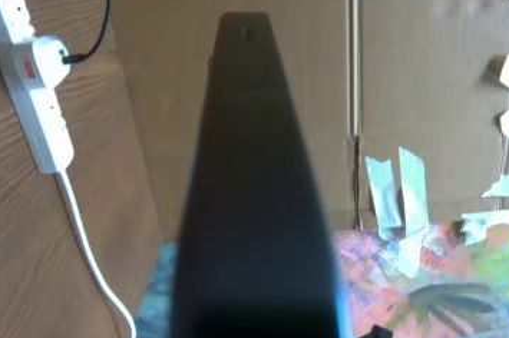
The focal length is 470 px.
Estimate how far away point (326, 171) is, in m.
0.98
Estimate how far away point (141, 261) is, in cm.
89.5
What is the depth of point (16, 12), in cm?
48.8
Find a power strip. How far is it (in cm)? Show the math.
Position in the image: (27, 53)
Endpoints: (7, 83), (62, 63)
Apparent size = sqrt((62 - 7)^2 + (83 - 63)^2) = 59 px
True size ≈ 6.2 cm
Distance from the camera = focal length * true size / apparent size = 470 * 6.2 / 59 = 49.4 cm
